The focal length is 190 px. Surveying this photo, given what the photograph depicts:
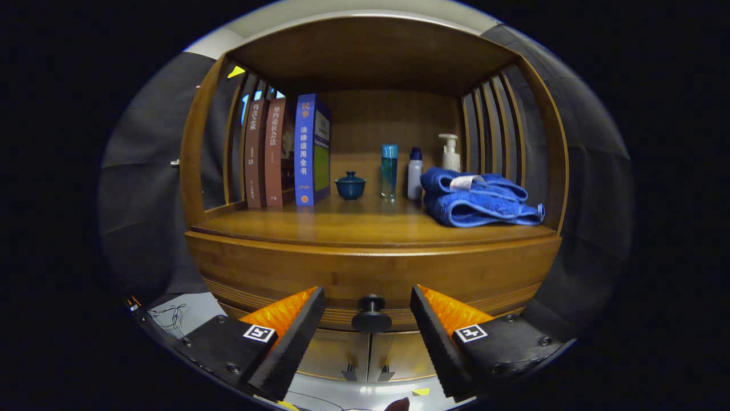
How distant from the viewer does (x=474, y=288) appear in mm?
167

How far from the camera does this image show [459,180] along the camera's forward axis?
0.732 feet

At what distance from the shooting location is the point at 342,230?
0.209 meters

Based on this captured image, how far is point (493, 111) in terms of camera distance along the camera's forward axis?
30.7 cm

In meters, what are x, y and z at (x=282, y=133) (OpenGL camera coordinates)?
(-0.171, 0.180, -0.309)

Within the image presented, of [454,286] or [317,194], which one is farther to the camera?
[317,194]

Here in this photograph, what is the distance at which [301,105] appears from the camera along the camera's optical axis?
0.967 feet

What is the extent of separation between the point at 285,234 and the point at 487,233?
0.226 m

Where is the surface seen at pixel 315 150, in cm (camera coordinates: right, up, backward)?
(-10.9, 14.2, -34.6)

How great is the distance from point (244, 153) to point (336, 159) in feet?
0.818

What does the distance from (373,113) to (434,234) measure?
1.428ft

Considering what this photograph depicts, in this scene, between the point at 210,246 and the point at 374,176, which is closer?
the point at 210,246

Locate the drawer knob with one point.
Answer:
(370, 315)

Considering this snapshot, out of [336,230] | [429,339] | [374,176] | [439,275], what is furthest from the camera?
[374,176]

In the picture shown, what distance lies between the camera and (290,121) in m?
0.323

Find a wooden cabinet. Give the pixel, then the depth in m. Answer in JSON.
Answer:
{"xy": [370, 268], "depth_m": 0.163}

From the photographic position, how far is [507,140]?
266 millimetres

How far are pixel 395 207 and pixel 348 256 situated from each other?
0.187 m

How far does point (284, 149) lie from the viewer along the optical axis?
0.329 metres
